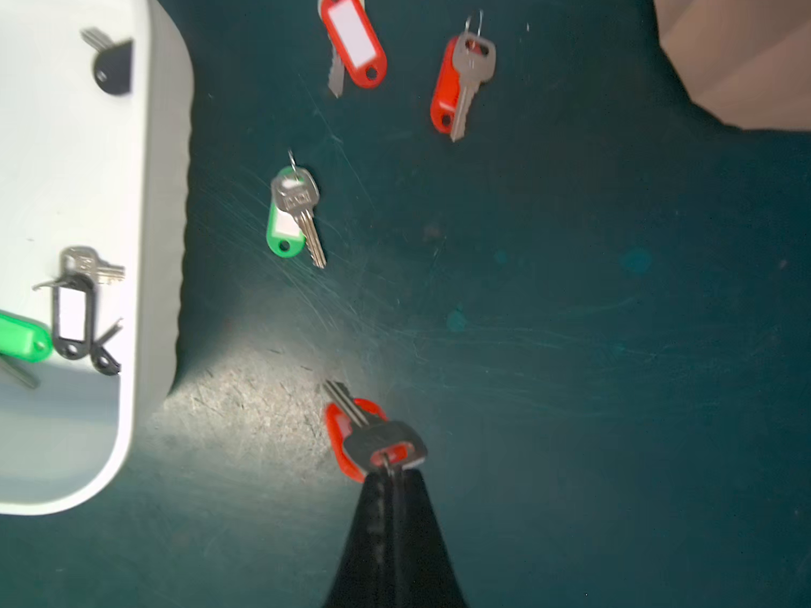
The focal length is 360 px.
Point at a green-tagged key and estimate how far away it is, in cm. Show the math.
Position in the image: (18, 338)
Opposite edges: (2, 354), (13, 316)
Apparent span = √((13 - 2)² + (354 - 316)²) = 40 px
True span ≈ 2.2 cm
Depth = focal length × true span / apparent span = 360 × 2.2 / 40 = 19.8 cm
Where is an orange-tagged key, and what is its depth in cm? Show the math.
Position in the image: (351, 31)
Opposite edges: (335, 47), (373, 28)
Apparent span = √((373 - 335)² + (47 - 28)²) = 42 px
True span ≈ 2.3 cm
Depth = focal length × true span / apparent span = 360 × 2.3 / 42 = 19.7 cm
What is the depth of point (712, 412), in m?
0.246
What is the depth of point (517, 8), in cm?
20.1
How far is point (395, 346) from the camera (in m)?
0.228
